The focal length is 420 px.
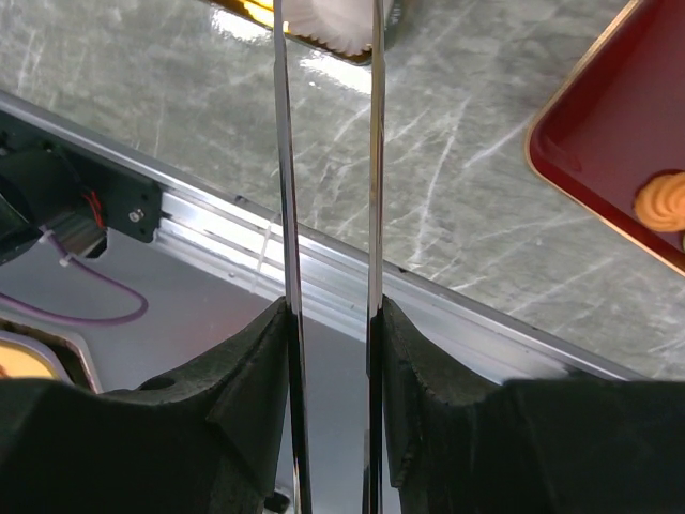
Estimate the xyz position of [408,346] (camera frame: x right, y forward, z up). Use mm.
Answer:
(13, 97, -21)

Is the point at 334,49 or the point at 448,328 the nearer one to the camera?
the point at 334,49

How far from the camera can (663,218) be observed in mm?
274

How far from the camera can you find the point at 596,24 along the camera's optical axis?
0.240 meters

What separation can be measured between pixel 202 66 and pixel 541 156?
0.250 meters

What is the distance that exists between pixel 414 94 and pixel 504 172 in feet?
0.277

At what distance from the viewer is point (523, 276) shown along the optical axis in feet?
1.118

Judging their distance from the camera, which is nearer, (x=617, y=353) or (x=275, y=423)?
(x=275, y=423)

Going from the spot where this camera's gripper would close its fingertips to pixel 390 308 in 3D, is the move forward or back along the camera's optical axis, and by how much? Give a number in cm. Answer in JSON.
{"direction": "back", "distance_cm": 1.9}

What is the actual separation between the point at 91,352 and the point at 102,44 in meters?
0.403

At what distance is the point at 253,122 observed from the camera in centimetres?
32.5

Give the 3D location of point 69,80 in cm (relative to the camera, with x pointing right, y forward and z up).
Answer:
(-23.3, 34.5, 14.4)

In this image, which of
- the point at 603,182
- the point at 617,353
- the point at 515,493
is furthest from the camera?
the point at 617,353

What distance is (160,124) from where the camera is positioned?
0.346 metres

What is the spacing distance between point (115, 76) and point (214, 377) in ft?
1.129

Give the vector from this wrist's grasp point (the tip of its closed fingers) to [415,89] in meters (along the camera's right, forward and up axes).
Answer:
(0.049, 0.135, 0.130)

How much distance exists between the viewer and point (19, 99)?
36.7 cm

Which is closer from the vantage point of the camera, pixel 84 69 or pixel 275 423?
pixel 275 423

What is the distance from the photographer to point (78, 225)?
1.397ft

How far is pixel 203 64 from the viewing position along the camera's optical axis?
0.310m

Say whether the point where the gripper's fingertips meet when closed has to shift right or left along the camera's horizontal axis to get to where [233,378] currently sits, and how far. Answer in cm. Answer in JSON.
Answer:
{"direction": "left", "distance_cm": 1.7}

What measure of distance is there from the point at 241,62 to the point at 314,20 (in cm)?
7.3

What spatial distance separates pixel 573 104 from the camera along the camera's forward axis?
0.262m

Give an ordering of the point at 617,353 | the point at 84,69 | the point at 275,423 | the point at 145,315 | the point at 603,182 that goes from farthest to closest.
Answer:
the point at 145,315 → the point at 617,353 → the point at 84,69 → the point at 603,182 → the point at 275,423

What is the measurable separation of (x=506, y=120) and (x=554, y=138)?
0.033m

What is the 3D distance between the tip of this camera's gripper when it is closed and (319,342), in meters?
0.298

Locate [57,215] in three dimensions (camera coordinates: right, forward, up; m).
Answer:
(-0.261, 0.370, 0.035)
